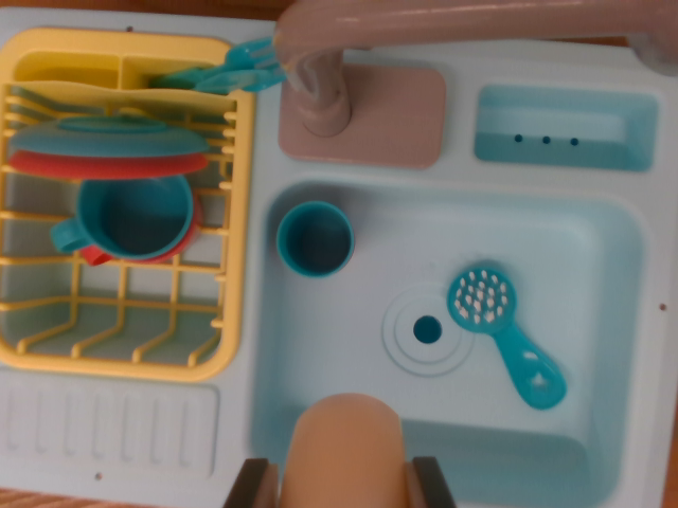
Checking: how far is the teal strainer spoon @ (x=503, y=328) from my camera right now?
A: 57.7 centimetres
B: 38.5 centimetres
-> B
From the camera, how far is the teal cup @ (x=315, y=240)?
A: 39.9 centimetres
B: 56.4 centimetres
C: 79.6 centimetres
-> A
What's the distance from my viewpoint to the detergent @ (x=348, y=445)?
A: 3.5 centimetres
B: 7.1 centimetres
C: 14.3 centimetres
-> C
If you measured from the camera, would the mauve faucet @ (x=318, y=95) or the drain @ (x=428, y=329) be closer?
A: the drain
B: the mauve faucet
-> B
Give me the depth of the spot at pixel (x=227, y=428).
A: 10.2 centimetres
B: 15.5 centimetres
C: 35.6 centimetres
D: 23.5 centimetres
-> C
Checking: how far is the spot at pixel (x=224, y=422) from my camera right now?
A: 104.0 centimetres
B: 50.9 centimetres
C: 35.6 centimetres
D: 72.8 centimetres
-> C
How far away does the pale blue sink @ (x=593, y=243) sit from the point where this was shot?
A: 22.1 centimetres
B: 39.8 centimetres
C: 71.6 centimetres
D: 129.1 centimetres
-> B
